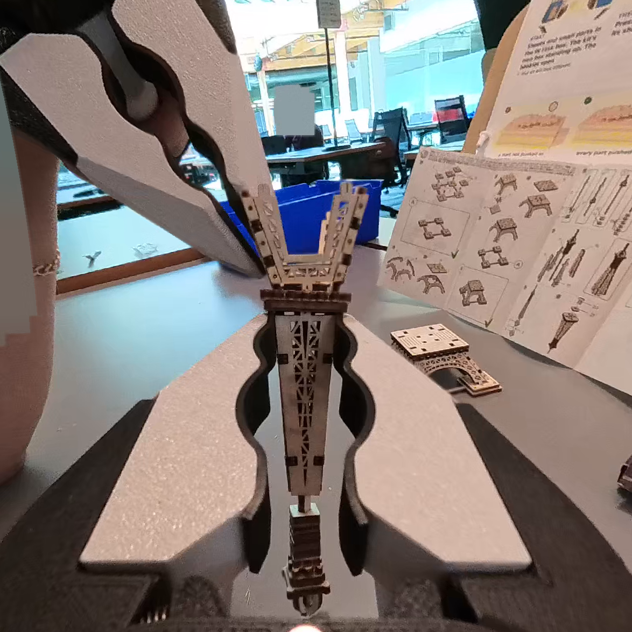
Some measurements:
[request] Quick one: depth of the splayed legs seen at <339, 227> (cm)? Answer in a sentence.
[reply] In camera coordinates, the splayed legs seen at <339, 227> have a depth of 13.1cm.
[request] Which would the camera see as farther away: point <295, 187> or the wooden tower model seen at <307, 395>? Answer in a sentence.
[reply] Of point <295, 187> and the wooden tower model seen at <307, 395>, the more remote from the camera is point <295, 187>.
[request] What is the distance between point <535, 314> and point <432, 368>, measured point to point (cm)? Answer in a sentence.
[reply] The vector from point <535, 314> to point <432, 368> has a length of 12.3cm.
[request] Which would the camera see as farther away: point <535, 314> or point <473, 543>? Answer in a sentence.
[reply] As for point <535, 314> and point <473, 543>, the farther away is point <535, 314>.
[request] Between the wooden tower model seen at <307, 395> and the splayed legs seen at <339, 227>, how far is it (cm)? Answer in a sentence.
[reply] The distance of the splayed legs seen at <339, 227> from the wooden tower model seen at <307, 395> is about 5.2cm.
[request] Please compare point <432, 368> and point <327, 587> and say which is nearer to the camera. Answer in a sentence.
[reply] Weighing point <432, 368> against point <327, 587> for camera distance, the nearer is point <327, 587>.
[request] Give me the range from the camera to point <518, 222>. [cm] Answer in a sentence.
[reply] The camera depth at point <518, 222> is 43.4cm.
